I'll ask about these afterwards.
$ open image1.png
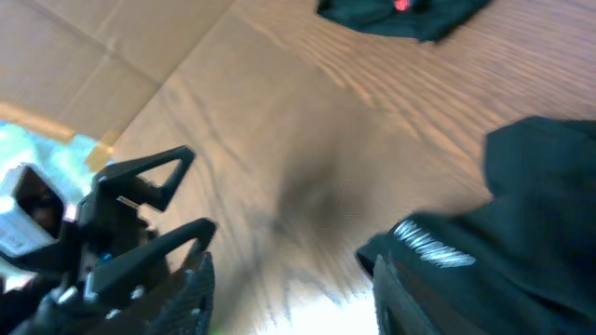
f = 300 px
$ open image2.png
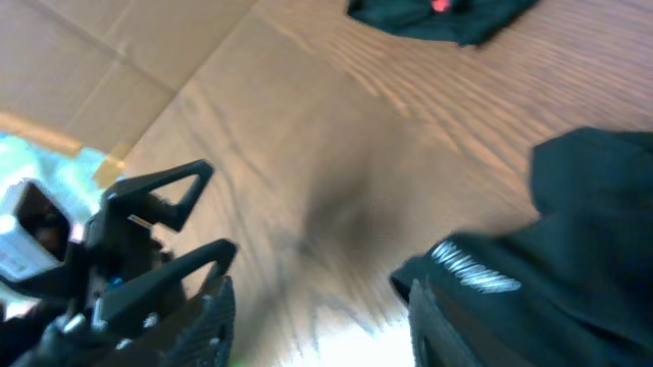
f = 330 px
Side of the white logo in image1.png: right.
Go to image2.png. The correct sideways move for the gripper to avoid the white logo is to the left.
